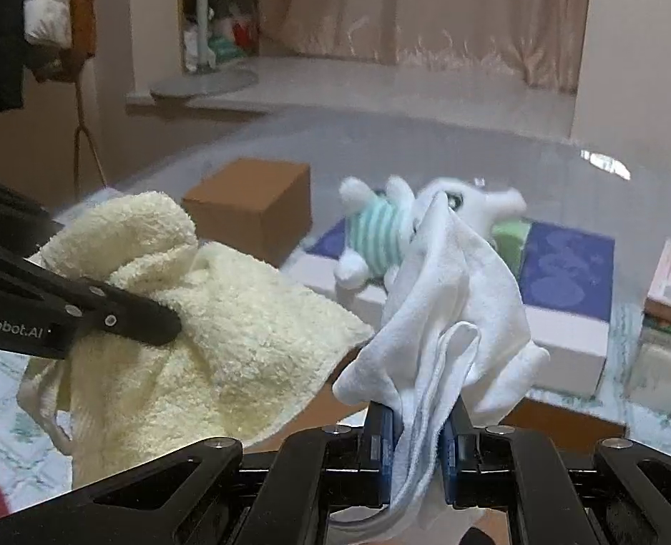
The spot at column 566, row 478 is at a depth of 72 mm.
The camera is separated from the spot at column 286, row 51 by 2274 mm.
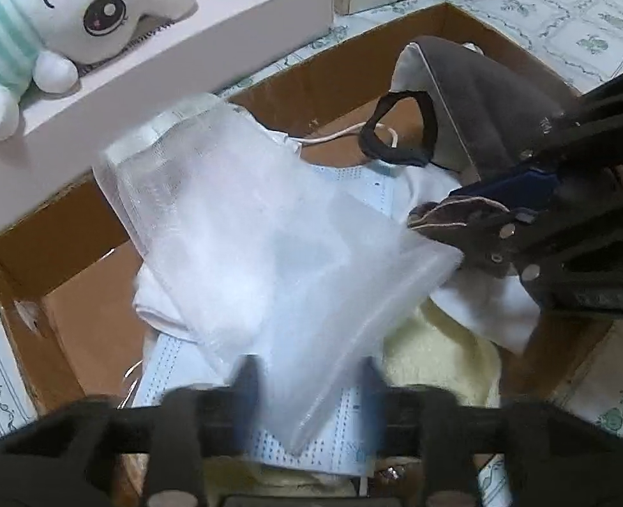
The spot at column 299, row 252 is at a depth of 190 mm.
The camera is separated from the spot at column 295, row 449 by 153 mm.
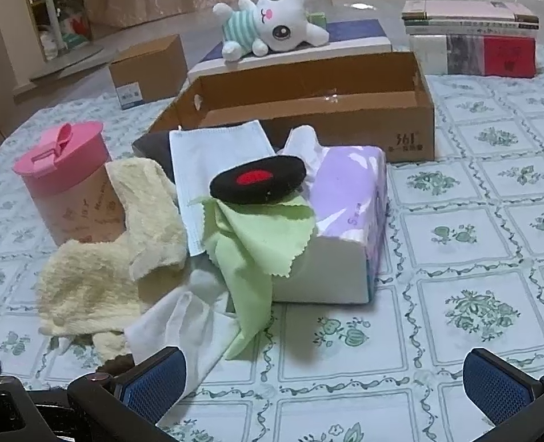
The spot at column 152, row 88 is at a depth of 810 mm.
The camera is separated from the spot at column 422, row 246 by 335 mm.
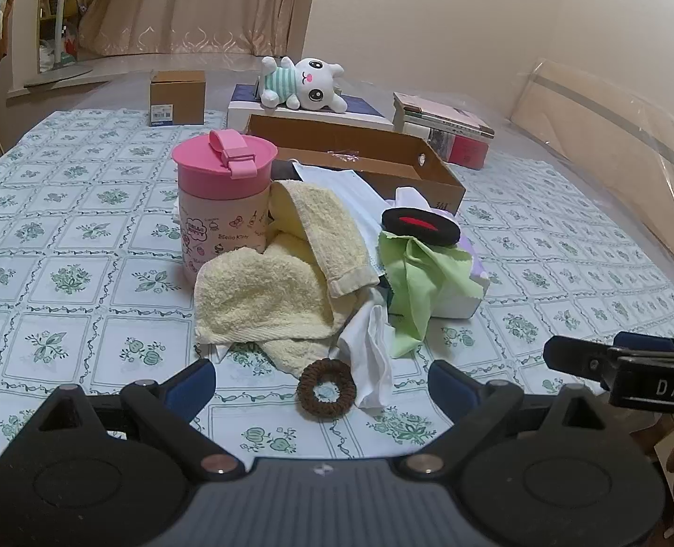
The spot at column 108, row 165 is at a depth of 480 mm.
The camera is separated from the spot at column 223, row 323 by 273 mm.
